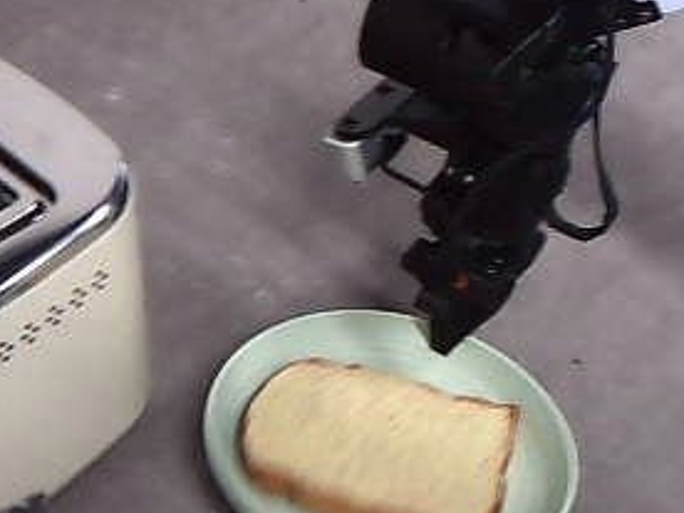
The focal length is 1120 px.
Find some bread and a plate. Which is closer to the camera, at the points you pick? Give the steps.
Bread: at (370, 447), depth ≈ 59.9 cm
Plate: at (370, 338), depth ≈ 66.8 cm
Depths: 59.9 < 66.8
Closer: bread
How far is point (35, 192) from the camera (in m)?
0.486
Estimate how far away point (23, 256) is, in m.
0.461
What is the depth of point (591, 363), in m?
0.696
